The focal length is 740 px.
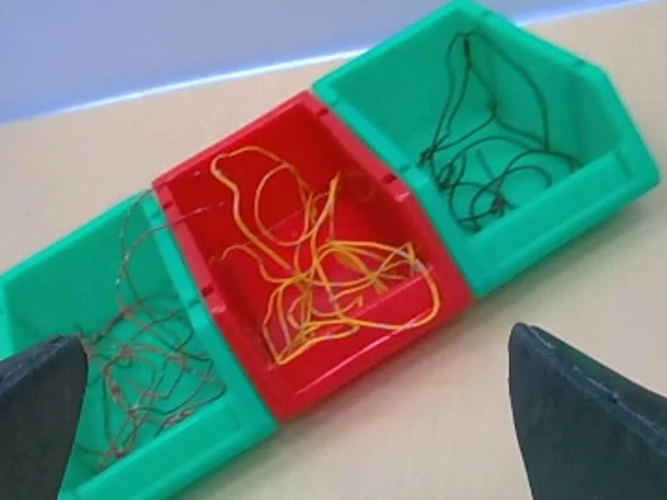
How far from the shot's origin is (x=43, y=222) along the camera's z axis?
0.64 metres

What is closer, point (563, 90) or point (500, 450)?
point (500, 450)

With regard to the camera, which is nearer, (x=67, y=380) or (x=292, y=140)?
(x=67, y=380)

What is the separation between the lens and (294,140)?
1.584ft

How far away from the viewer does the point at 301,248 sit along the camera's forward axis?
484 mm

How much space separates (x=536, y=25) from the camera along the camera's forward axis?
0.57 metres

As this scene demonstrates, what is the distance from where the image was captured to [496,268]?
385 millimetres

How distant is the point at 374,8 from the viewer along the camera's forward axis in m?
0.61

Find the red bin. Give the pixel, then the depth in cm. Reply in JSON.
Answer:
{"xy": [363, 363], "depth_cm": 37.5}

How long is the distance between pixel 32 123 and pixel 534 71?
566 millimetres

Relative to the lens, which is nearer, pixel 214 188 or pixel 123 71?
pixel 214 188

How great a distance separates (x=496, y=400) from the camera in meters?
0.37

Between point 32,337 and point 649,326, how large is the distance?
36.9cm

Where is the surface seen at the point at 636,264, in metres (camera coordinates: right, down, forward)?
(0.161, 0.008, 0.392)

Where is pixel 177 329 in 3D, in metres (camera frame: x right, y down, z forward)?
(-0.103, 0.053, 0.480)

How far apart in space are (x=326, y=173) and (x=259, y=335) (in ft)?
0.41

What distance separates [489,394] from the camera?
372 mm

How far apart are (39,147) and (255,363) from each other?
48.4 centimetres
